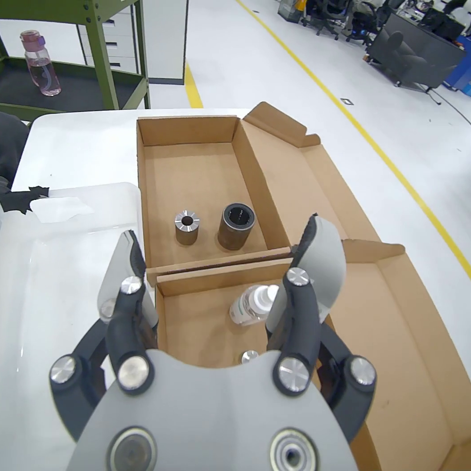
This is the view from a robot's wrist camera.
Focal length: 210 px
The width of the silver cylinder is 35 millimetres.
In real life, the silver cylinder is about 59 millimetres long.
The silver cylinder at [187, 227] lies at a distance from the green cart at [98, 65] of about 577 millimetres.
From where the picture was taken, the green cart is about 557 millimetres away.
